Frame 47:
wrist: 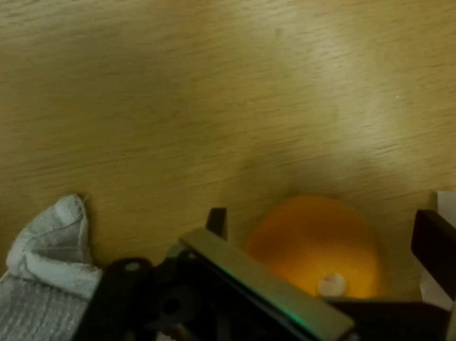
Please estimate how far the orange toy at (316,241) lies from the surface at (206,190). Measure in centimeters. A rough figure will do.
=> 7 cm.
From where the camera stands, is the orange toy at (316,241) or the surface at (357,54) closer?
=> The orange toy at (316,241).
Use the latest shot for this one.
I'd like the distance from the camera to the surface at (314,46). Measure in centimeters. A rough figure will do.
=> 19 cm.
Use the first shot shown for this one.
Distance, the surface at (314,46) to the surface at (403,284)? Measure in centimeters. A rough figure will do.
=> 16 cm.
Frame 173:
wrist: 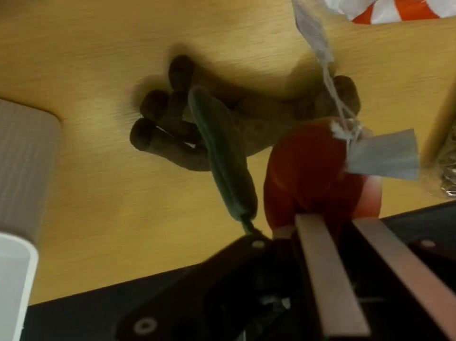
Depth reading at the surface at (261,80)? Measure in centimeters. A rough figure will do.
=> 36 cm.
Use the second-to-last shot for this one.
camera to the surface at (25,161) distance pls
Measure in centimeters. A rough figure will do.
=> 20 cm.
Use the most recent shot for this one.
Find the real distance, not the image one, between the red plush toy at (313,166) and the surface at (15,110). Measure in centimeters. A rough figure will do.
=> 31 cm.
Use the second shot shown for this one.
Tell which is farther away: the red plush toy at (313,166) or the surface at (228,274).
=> The red plush toy at (313,166).
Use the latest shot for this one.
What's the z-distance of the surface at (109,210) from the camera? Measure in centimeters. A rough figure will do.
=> 48 cm.
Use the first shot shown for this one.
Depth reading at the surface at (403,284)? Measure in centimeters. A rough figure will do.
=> 21 cm.
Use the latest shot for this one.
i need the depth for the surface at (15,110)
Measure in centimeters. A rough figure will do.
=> 34 cm.
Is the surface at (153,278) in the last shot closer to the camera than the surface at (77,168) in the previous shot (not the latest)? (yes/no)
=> No.
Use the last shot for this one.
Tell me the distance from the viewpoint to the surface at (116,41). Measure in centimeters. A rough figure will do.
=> 32 cm.
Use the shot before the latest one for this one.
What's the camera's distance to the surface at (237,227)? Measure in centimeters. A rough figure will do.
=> 21 cm.
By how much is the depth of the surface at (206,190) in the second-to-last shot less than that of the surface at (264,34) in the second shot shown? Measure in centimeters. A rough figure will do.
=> 12 cm.
